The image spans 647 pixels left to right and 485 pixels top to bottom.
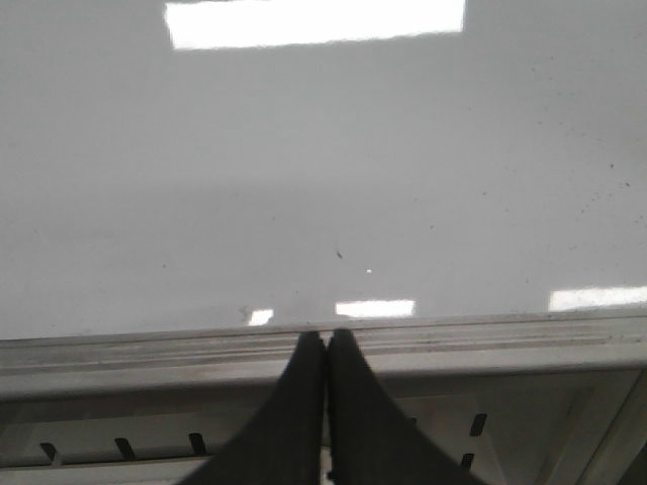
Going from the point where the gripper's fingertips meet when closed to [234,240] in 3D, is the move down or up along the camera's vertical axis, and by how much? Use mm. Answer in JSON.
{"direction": "up", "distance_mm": 28}

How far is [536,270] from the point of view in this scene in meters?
0.186

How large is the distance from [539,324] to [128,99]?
0.570ft

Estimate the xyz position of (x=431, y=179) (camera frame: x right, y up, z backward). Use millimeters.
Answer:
(40, 20, -192)

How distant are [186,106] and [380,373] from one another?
0.123m

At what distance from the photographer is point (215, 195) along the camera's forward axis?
19.0 centimetres

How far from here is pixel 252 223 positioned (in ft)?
0.621

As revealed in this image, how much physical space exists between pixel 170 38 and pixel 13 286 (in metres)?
0.109

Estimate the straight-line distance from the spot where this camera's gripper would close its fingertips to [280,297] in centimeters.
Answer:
7.0

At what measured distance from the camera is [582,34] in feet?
0.636

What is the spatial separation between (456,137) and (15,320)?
17.8 cm

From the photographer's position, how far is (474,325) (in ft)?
0.584

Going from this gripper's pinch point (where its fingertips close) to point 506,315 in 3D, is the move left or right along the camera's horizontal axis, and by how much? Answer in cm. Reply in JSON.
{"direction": "right", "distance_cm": 6.4}

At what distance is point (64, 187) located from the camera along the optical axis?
7.40 inches

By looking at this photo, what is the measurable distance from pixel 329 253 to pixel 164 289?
2.48 inches

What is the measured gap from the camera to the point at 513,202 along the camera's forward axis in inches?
7.50

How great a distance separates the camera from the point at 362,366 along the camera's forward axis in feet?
0.306

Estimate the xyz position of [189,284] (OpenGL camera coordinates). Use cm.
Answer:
(-5.2, -2.0, -18.6)

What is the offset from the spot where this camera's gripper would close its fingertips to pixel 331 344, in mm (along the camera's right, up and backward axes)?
(0, 8, 13)

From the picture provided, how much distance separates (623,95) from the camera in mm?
193

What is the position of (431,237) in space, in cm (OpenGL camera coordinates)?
(4.0, -0.2, -18.9)

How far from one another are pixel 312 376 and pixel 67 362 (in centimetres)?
12.3
